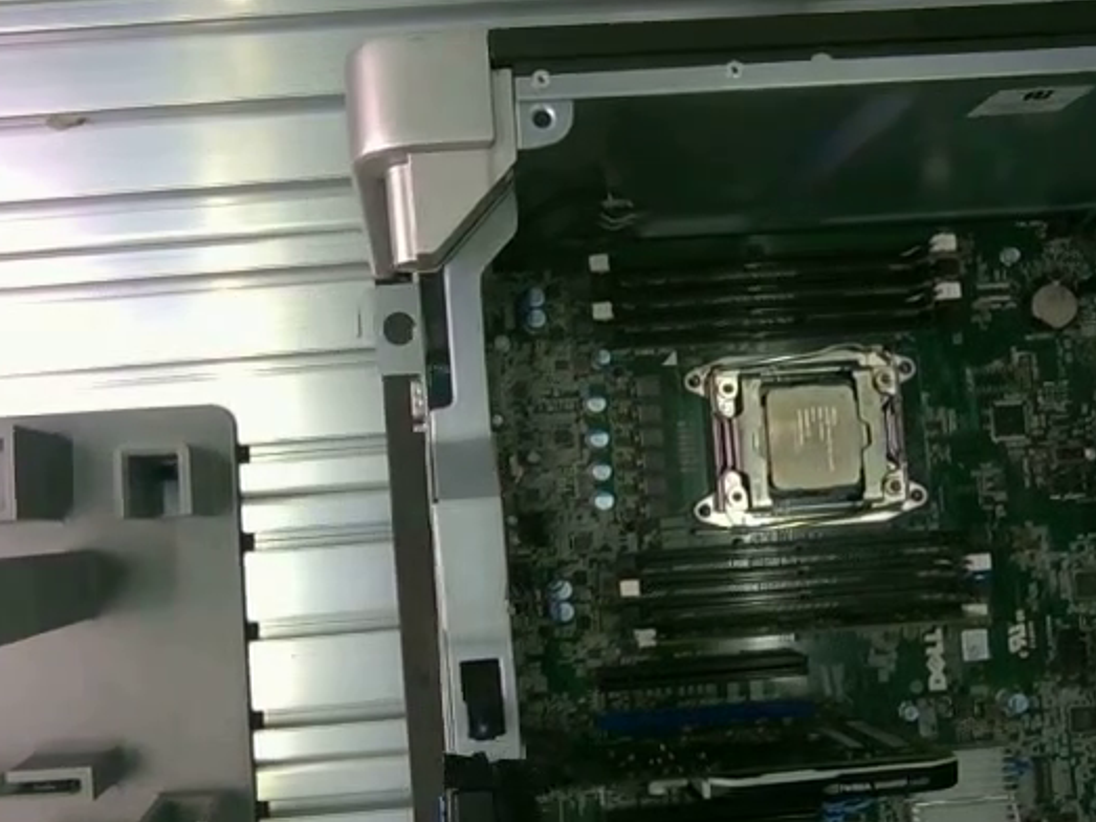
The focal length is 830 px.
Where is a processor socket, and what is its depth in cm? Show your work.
Pixel: (807, 424)
Edges: (713, 444), (901, 431)
Apparent size = √((901 − 713)² + (444 − 431)²) = 188 px
Actual size ≈ 8.3 cm
Distance = focal length × actual size / apparent size = 830 × 8.3 / 188 = 36.6 cm
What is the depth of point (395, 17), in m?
0.381
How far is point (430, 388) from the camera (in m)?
0.223
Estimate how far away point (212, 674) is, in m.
0.364
